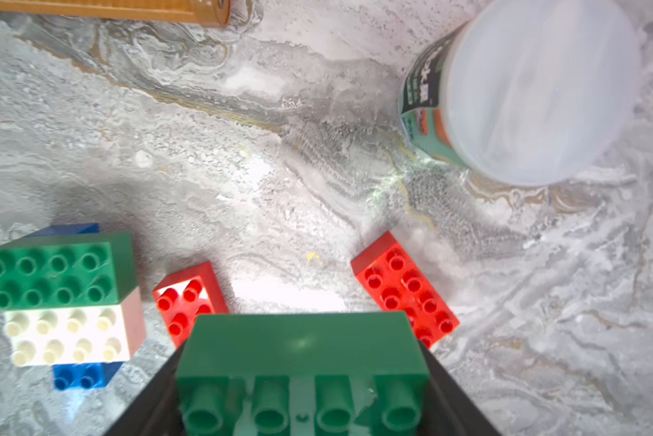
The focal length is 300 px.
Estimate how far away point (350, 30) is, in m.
0.17
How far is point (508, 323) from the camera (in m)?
0.20
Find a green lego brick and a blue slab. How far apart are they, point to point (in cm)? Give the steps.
Green lego brick: pixel (305, 383), depth ≈ 7.2 cm
Blue slab: pixel (72, 375), depth ≈ 17.7 cm
Gap across the image ≈ 14.9 cm
Depth gap = 17.7 - 7.2 = 10.5 cm
Distance = √(gap across the image² + depth gap²) = √(14.9² + 10.5²) = 18.2 cm
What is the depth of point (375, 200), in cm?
18.8
